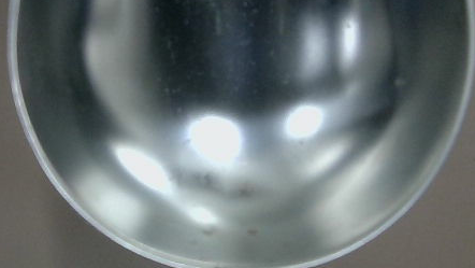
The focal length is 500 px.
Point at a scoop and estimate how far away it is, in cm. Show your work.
Position in the image: (241, 47)
Opposite edges: (25, 131), (456, 131)
Span in pixels = 456 - 25 = 431 px
Physical span ≈ 12.8 cm
Depth = focal length × physical span / span in pixels = 500 × 12.8 / 431 = 14.8 cm
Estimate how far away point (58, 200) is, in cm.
28.3
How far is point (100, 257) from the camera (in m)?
0.295
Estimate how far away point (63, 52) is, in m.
0.146
